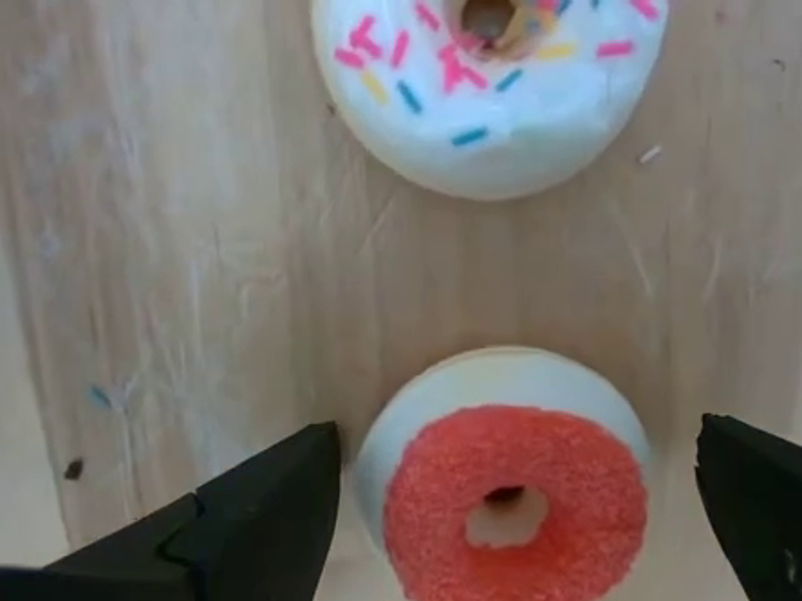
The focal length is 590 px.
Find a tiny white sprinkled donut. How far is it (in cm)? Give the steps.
Pixel: (484, 89)
Endpoints: (335, 100), (636, 100)
Apparent size = 636 − 335 = 301 px
Physical size ≈ 4.1 cm
Distance from the camera = focal length × physical size / apparent size = 590 × 4.1 / 301 = 8.0 cm
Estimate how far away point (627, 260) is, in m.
0.107
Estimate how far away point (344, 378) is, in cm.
11.1
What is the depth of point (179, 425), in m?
0.112
